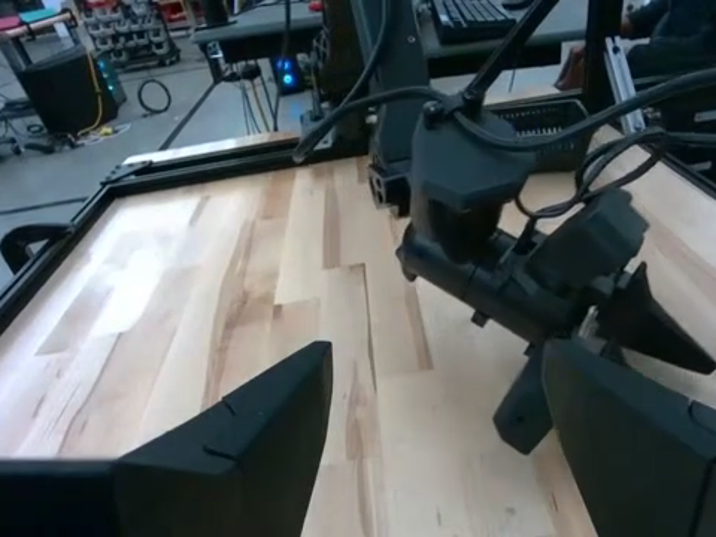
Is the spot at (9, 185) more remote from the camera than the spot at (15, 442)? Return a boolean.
true
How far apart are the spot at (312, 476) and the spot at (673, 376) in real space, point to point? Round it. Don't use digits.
thirty-one centimetres
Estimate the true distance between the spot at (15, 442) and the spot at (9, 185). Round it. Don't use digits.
three hundred eighty-nine centimetres
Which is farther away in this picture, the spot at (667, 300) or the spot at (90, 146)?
the spot at (90, 146)
